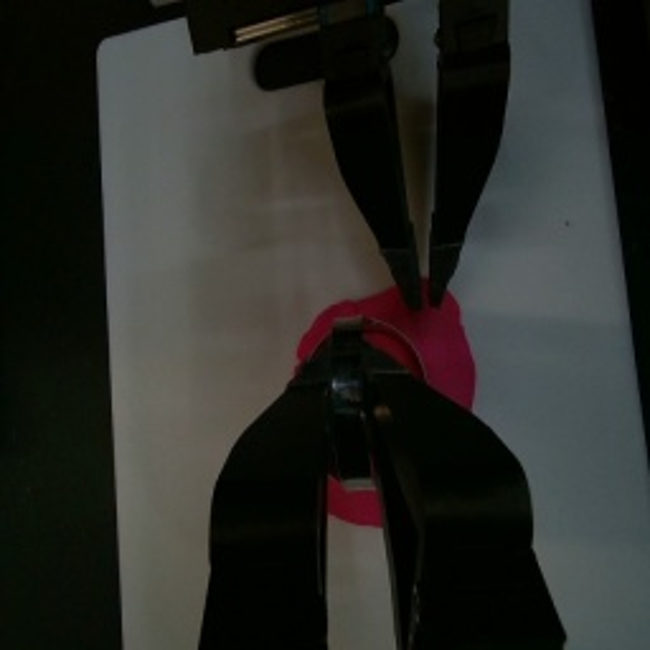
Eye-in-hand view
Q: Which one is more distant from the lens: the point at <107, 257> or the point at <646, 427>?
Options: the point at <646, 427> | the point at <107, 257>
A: the point at <107, 257>
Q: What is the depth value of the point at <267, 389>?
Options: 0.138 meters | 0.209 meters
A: 0.209 meters
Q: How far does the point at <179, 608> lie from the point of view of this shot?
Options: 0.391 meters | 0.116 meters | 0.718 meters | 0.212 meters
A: 0.212 meters
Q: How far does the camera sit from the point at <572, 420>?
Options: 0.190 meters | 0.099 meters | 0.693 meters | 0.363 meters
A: 0.190 meters
